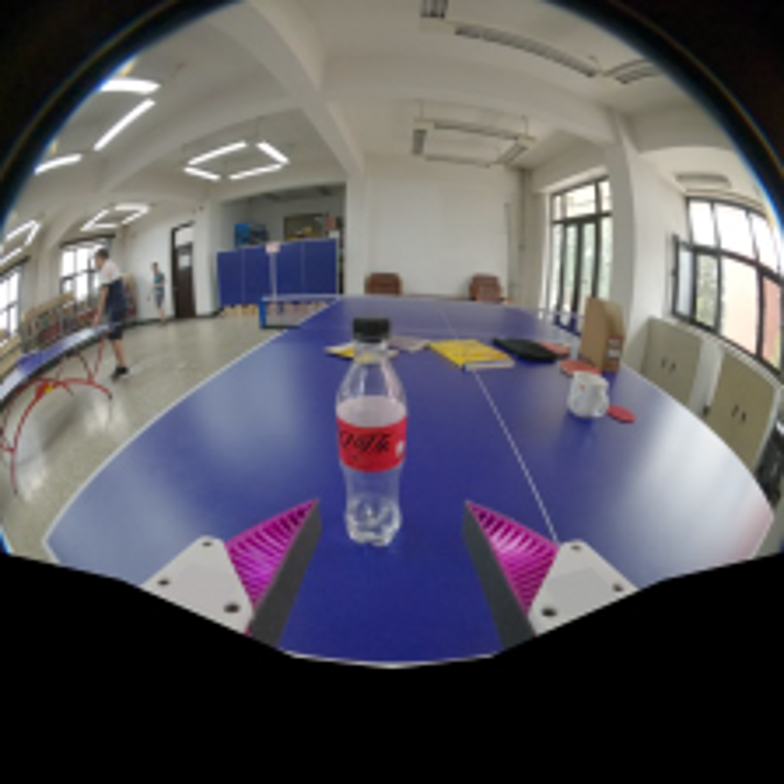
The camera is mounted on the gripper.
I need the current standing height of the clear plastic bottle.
23.7 centimetres
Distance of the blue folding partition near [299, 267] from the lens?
606.5 centimetres
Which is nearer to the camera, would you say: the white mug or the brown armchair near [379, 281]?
the white mug
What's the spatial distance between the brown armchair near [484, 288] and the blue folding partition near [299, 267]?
396.6 centimetres
